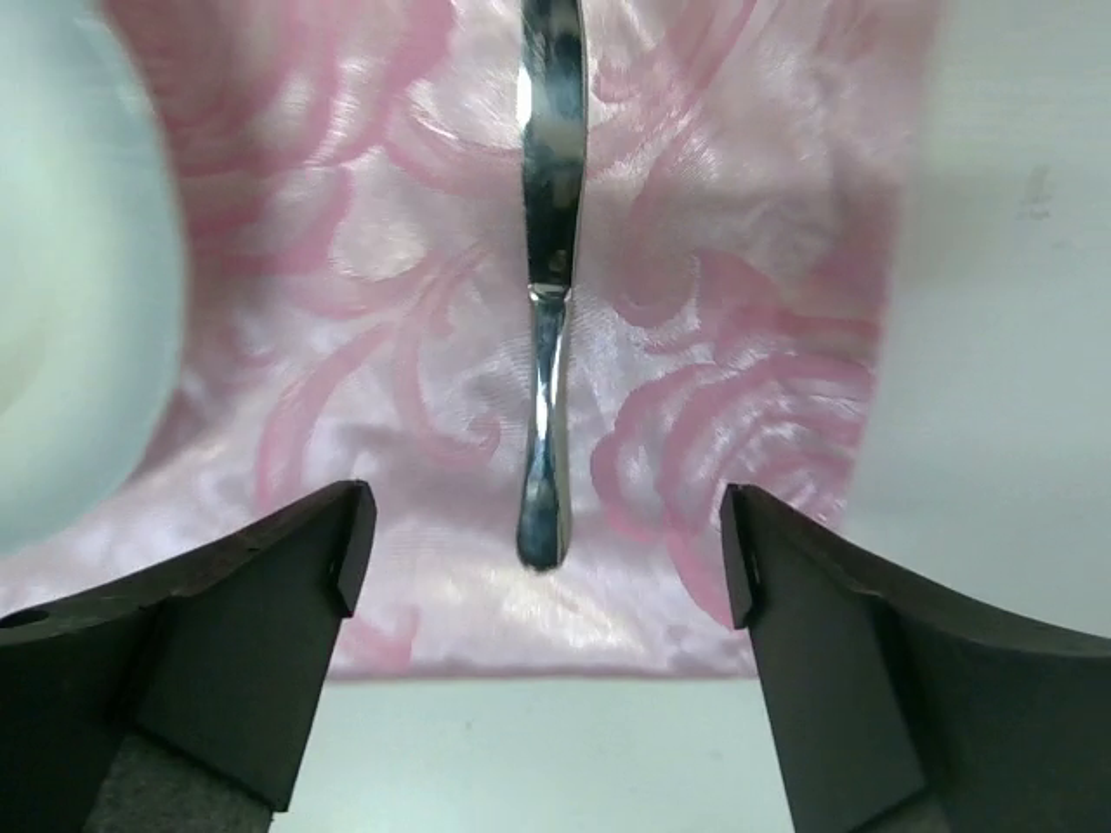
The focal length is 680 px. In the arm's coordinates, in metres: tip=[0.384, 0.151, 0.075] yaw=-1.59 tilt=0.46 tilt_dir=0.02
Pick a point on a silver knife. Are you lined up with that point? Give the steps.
Silver knife: pixel (549, 261)
Where the gripper would land: (555, 405)
Error right in the picture ≈ -0.001 m
Error up in the picture ≈ 0.041 m
Picture right, in the arm's axes = (cos(yaw), sin(yaw)) = (cos(-1.59), sin(-1.59)) = (-0.019, -1.000)
Picture up, in the arm's axes = (-sin(yaw), cos(yaw)) = (1.000, -0.019)
Move = error right × picture right + error up × picture up = -0.001 × (-0.019, -1.000) + 0.041 × (1.000, -0.019) = (0.041, 0.000) m
Target = tip + move = (0.384, 0.151) + (0.041, 0.000) = (0.425, 0.151) m
Distance to move = √(0.041² + 0.000²) = 0.041 m
Lined up (within 0.02 m)? 0.041 ≥ 0.02, so no
